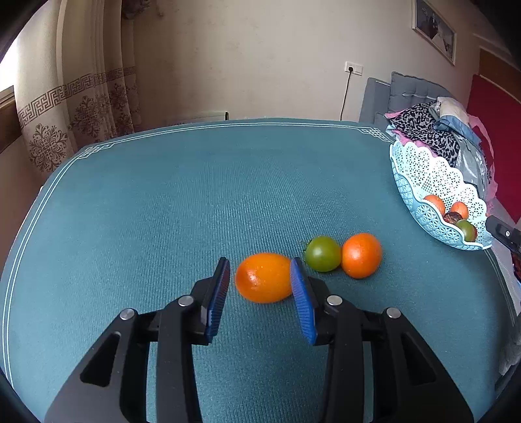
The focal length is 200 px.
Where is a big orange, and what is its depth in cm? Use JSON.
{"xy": [263, 275], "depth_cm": 12.2}
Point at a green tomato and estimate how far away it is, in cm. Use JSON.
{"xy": [322, 254], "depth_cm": 14.7}
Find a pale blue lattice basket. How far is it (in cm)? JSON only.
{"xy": [420, 173], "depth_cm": 26.1}
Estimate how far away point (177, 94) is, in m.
1.046
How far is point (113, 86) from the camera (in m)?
0.588
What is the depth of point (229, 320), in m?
0.127
